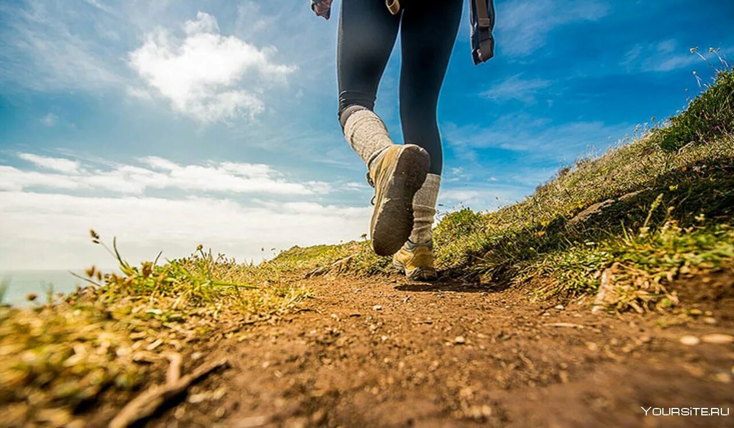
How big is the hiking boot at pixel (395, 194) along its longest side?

Around 0.247 m.

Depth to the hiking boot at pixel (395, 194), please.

Around 0.916 m.

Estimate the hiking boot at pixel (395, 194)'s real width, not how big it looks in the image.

Around 0.099 m.

